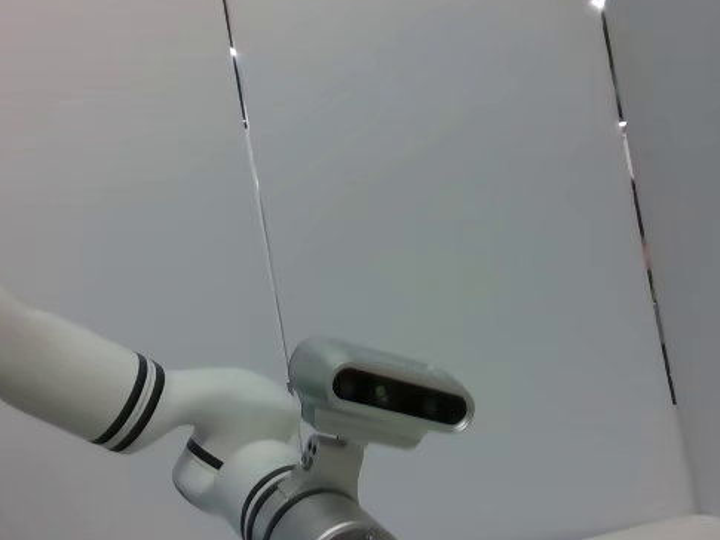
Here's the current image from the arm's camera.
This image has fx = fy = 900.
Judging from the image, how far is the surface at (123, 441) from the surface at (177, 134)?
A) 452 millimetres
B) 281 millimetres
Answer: A) 452 millimetres
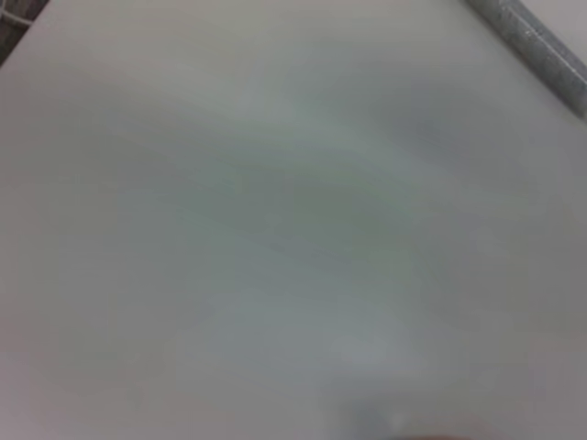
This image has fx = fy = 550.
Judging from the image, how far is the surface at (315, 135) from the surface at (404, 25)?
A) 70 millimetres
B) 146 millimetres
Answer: A) 70 millimetres
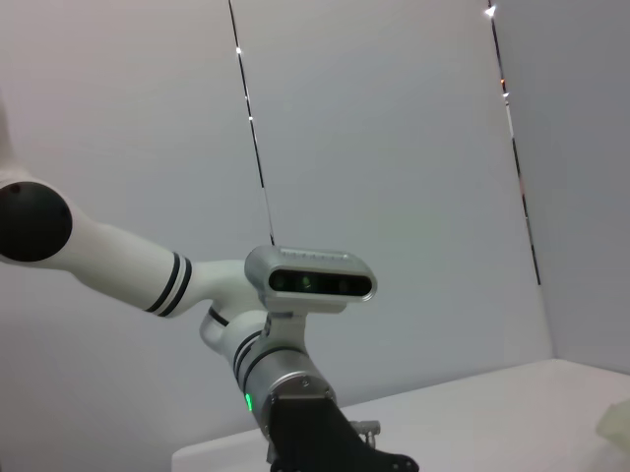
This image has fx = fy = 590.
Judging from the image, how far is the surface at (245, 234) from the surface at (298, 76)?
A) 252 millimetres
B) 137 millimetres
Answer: A) 252 millimetres
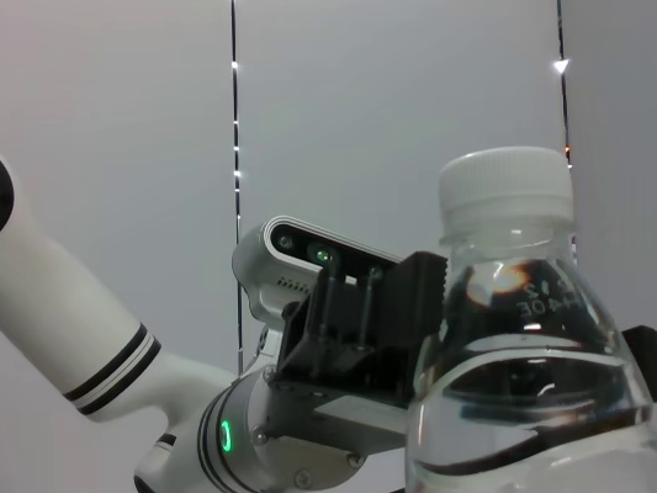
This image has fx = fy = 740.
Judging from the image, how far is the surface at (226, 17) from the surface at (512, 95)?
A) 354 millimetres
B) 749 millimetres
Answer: A) 354 millimetres
